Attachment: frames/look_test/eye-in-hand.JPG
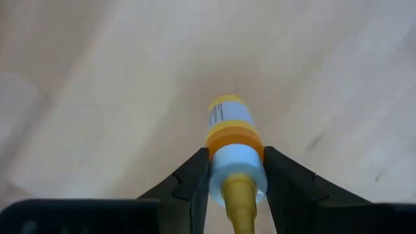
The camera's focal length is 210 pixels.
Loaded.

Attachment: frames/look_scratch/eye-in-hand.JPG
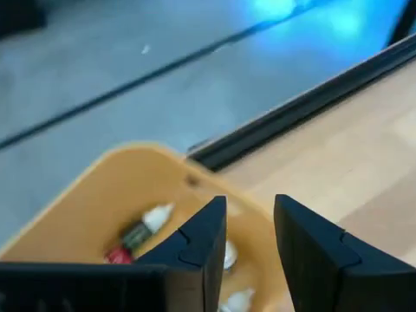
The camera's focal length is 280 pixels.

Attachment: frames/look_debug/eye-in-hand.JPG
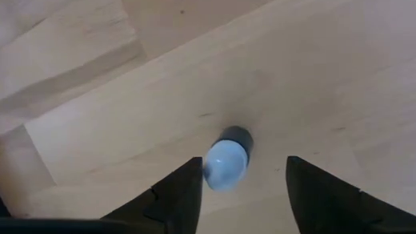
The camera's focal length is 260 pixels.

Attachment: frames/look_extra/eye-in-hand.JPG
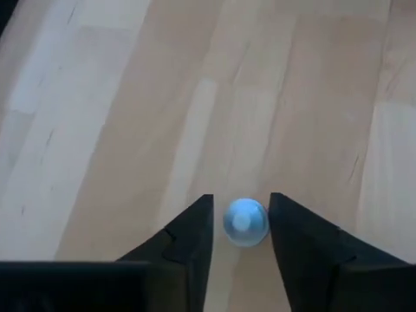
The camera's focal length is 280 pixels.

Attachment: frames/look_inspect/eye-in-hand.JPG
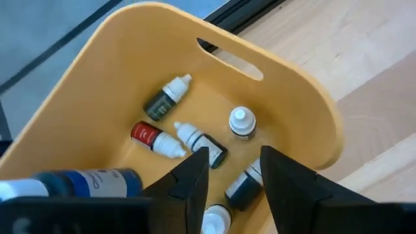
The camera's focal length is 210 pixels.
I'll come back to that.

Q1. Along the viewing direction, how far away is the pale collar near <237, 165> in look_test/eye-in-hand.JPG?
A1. ~8.3 centimeters.

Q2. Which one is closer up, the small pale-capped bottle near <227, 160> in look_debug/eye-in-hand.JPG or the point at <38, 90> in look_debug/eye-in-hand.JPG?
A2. The small pale-capped bottle near <227, 160> in look_debug/eye-in-hand.JPG.

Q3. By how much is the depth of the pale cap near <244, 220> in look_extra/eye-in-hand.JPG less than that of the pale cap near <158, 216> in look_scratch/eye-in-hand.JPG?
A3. 11.1 centimeters.

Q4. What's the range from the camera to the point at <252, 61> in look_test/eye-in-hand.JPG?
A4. ~20.5 centimeters.

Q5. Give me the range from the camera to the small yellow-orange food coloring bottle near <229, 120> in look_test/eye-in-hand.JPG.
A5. ~10.9 centimeters.

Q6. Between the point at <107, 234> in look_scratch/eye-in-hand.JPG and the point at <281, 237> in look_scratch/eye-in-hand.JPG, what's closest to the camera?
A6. The point at <281, 237> in look_scratch/eye-in-hand.JPG.

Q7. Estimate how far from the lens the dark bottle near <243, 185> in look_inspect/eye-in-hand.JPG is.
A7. ~14.9 centimeters.

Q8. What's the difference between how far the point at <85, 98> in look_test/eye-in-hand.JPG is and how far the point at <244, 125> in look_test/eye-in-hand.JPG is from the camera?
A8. ~9.3 centimeters.

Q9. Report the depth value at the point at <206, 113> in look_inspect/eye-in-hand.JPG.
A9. ~17.8 centimeters.

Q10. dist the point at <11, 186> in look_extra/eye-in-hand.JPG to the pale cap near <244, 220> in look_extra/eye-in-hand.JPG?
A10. ~13.5 centimeters.

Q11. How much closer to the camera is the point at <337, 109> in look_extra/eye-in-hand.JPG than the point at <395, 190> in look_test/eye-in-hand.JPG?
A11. 11.1 centimeters.

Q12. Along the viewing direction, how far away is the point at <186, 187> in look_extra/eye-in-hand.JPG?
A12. ~14.4 centimeters.

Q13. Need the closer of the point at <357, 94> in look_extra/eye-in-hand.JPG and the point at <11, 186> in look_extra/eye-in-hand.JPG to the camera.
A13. The point at <357, 94> in look_extra/eye-in-hand.JPG.

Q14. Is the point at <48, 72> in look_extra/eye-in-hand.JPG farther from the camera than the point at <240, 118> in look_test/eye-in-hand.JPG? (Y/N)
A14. Y.

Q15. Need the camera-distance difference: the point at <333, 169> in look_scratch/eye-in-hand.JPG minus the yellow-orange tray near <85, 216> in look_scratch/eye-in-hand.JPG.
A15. ~6.6 centimeters.

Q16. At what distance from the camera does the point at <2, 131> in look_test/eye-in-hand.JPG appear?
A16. ~19.7 centimeters.

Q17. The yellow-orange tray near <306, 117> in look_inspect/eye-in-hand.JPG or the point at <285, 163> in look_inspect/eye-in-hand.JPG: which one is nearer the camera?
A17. The point at <285, 163> in look_inspect/eye-in-hand.JPG.

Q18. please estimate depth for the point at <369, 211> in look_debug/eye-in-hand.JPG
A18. ~5.9 centimeters.

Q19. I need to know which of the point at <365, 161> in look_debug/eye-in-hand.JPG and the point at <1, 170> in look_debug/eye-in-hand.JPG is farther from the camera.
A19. The point at <1, 170> in look_debug/eye-in-hand.JPG.

